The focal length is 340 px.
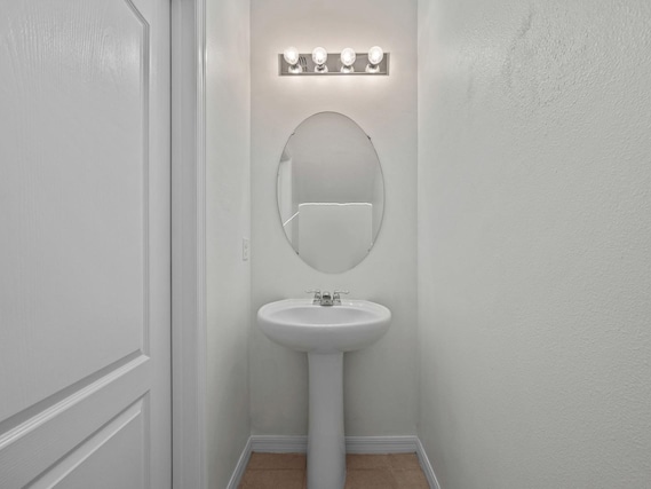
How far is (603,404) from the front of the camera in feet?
1.81

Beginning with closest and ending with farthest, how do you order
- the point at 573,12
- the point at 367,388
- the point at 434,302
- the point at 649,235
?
the point at 649,235, the point at 573,12, the point at 434,302, the point at 367,388

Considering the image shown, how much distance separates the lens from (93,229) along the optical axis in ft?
2.51

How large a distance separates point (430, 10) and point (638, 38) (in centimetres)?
139

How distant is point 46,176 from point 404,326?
165 cm

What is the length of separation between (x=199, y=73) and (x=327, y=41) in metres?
1.06

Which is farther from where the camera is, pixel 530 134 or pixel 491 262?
pixel 491 262

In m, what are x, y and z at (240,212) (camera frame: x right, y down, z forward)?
(-0.42, -0.16, 1.69)

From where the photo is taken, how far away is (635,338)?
0.49 metres

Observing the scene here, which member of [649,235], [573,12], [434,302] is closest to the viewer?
[649,235]

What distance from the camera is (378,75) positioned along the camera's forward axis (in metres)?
1.87

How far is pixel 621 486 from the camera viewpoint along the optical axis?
520 millimetres

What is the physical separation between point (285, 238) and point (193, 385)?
0.94 meters

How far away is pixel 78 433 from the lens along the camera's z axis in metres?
0.72

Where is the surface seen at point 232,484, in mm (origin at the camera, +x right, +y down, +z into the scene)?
(-411, 1072, 1523)

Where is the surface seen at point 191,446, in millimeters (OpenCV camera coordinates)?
(-440, 665, 1132)

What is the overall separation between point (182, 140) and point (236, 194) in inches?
19.5

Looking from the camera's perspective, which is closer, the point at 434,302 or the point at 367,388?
the point at 434,302

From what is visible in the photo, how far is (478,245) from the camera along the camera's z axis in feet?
3.48

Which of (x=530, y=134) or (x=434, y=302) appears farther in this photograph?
(x=434, y=302)

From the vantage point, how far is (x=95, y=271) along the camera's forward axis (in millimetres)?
769

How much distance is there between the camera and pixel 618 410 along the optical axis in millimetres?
524

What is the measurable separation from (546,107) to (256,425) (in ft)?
6.39
